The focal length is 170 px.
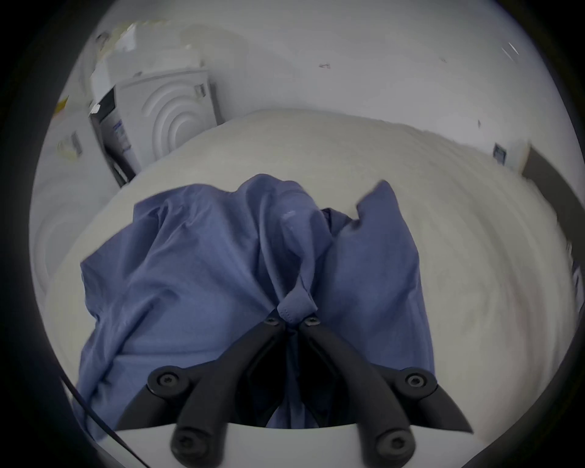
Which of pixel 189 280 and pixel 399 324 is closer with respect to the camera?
pixel 399 324

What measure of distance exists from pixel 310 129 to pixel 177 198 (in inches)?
14.87

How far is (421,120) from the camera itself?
63.2 cm

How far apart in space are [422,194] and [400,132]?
0.450m

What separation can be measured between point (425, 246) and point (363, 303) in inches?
4.01

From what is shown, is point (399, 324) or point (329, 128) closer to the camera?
point (399, 324)

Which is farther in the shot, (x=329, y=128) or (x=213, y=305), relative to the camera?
(x=329, y=128)

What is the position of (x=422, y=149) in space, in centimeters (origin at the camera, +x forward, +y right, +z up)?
(34.2, 34.7, 22.8)

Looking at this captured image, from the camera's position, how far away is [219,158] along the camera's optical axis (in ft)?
0.988

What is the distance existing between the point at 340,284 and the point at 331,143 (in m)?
0.305

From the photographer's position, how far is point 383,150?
304mm

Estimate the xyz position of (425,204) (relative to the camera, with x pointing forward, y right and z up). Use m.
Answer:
(0.184, 0.176, 0.039)

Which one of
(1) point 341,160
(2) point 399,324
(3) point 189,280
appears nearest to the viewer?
(2) point 399,324

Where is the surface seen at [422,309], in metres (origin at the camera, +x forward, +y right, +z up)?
(0.108, 0.107, -0.062)

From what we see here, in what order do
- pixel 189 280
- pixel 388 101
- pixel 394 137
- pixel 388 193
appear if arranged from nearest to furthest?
pixel 189 280, pixel 388 193, pixel 394 137, pixel 388 101

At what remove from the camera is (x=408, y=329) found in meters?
0.099

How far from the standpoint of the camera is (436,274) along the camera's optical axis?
12.9cm

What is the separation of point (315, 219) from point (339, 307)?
0.245 ft

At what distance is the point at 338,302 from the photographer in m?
0.118

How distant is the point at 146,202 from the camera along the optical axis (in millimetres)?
184

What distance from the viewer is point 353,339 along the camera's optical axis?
0.334 ft

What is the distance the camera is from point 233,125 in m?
0.516

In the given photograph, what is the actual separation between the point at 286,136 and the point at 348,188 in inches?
9.68
